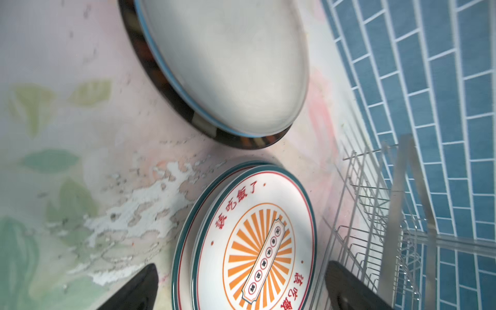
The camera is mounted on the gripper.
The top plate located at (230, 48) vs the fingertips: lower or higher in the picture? Higher.
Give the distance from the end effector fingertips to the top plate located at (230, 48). About 0.185 meters.
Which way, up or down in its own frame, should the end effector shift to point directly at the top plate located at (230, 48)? Up.
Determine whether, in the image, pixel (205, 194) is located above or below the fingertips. Above.
